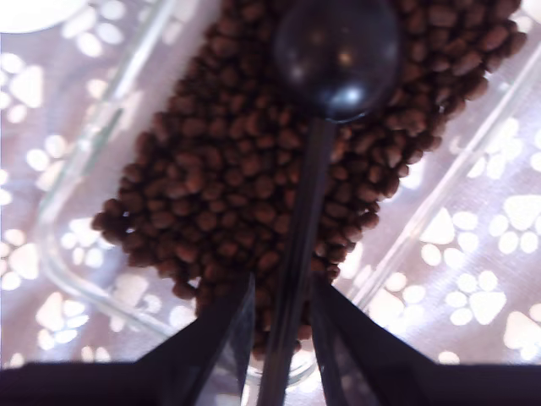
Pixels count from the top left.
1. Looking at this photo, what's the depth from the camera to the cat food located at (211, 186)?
152 millimetres
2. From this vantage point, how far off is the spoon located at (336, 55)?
120 millimetres
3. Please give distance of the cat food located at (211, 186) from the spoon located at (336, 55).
67 millimetres
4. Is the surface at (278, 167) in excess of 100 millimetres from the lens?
yes
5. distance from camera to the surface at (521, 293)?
207 millimetres
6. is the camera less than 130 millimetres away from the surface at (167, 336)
no
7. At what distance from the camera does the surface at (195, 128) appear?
152 millimetres
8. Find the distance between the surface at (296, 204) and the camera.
136 millimetres
